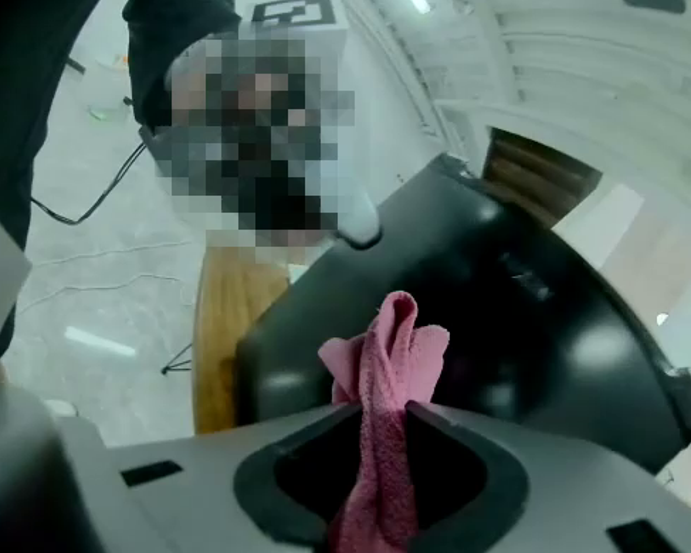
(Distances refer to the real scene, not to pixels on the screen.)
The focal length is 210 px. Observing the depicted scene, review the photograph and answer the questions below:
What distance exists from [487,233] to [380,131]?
3.482 m

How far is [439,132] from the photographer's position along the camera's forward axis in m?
2.697

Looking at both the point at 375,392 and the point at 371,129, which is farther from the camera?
the point at 371,129

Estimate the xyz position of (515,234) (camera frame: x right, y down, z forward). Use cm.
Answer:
(16.3, -4.5, 17.0)

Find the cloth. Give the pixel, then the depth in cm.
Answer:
(382, 367), 10.0 cm

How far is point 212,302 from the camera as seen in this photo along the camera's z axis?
0.449 m

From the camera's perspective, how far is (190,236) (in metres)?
1.580

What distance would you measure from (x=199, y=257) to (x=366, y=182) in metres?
2.766

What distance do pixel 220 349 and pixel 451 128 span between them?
3.353 m

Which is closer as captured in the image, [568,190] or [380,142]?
[568,190]

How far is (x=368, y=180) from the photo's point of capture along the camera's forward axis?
3.417m

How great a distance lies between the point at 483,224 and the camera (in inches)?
7.68

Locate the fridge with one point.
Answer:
(527, 339)

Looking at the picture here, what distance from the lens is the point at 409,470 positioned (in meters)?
0.080

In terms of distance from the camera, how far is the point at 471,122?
78.48 inches

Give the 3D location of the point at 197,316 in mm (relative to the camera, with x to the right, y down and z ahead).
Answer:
(-308, 77, 408)

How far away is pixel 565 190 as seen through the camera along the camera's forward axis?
1352 millimetres

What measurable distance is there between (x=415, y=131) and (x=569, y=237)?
2.920 meters

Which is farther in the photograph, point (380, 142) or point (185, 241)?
point (380, 142)
